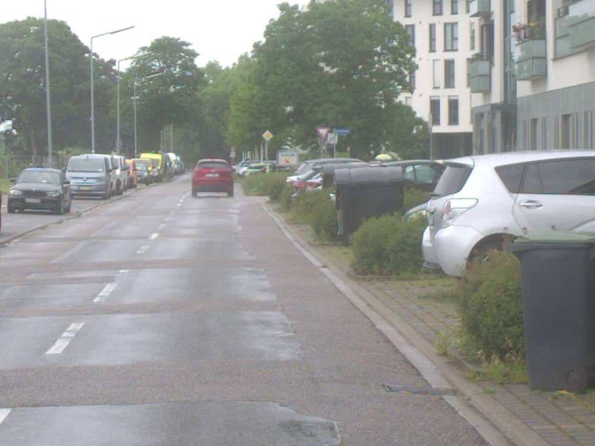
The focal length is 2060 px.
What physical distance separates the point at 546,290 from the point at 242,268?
682 inches

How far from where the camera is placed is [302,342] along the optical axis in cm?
1798

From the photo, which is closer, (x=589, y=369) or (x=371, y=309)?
(x=589, y=369)

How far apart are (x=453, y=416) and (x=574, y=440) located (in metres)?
1.41

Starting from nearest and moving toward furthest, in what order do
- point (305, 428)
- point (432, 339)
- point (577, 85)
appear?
point (305, 428)
point (432, 339)
point (577, 85)

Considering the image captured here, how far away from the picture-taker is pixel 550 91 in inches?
2521

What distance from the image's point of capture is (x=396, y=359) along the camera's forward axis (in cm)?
1683

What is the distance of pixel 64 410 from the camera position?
1304 centimetres

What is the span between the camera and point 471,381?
1514cm

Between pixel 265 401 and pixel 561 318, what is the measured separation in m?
2.08

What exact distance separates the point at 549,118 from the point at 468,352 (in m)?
48.7

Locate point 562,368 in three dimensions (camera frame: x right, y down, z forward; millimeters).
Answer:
(1760, 959, 13777)

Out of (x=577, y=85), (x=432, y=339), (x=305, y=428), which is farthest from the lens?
(x=577, y=85)

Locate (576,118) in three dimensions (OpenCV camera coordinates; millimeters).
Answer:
(7974, -2990, 59260)

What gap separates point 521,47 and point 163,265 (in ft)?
135

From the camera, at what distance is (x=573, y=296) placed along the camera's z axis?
13785 mm

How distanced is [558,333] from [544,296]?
0.88 feet

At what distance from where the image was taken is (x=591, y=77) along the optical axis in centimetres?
5668

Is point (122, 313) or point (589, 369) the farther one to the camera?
point (122, 313)

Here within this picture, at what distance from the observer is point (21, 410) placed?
526 inches

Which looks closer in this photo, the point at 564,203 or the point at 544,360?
the point at 544,360

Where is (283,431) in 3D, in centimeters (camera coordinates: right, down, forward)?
(-8, 118, 1174)

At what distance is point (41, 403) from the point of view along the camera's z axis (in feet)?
45.0
